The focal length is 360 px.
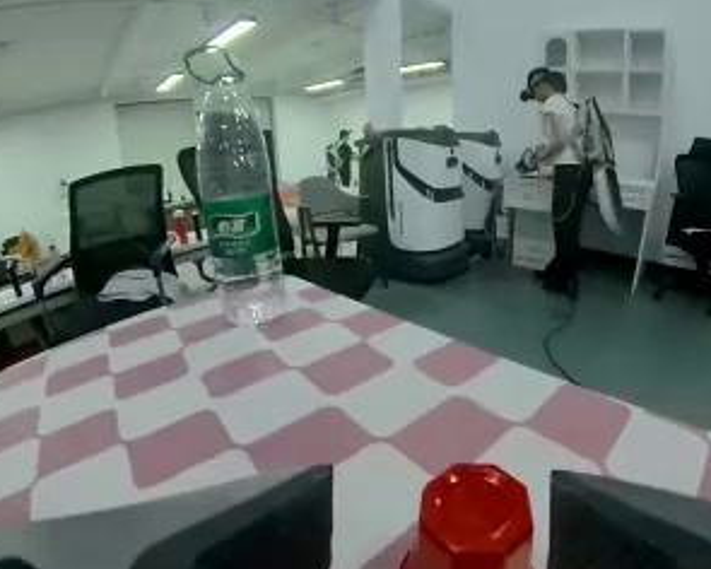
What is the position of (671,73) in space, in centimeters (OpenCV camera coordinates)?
(216.3, -157.8, 179.2)

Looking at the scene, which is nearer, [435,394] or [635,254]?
[435,394]

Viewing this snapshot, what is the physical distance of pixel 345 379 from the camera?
0.355 metres

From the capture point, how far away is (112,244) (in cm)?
163.2

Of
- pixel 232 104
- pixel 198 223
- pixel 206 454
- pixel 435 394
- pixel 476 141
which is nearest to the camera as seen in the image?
pixel 206 454

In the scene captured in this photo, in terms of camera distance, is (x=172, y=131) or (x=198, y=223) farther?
(x=172, y=131)

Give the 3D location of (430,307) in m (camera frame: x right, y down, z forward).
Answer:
(0.459, 0.142, 2.229)

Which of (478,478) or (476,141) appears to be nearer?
(478,478)

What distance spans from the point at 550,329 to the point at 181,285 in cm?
191.4

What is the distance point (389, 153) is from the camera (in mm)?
2408

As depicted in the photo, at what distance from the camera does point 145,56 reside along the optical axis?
4.193m

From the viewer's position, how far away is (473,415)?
284 millimetres

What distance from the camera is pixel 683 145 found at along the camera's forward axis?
1876 mm

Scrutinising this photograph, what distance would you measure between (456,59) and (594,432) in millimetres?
3831

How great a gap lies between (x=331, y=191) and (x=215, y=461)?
7.931 feet

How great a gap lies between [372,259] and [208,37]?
3.751m

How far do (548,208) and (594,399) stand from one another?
2.327 metres

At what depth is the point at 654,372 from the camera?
1.322 m

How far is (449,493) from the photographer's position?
0.137m

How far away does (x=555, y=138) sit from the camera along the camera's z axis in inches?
74.18

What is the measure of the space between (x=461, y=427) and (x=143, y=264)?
1.798 m

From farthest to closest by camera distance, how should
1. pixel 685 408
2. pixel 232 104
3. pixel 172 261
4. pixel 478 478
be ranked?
1. pixel 172 261
2. pixel 685 408
3. pixel 232 104
4. pixel 478 478

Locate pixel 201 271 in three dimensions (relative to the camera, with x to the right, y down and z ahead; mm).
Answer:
(-1058, -93, 2504)
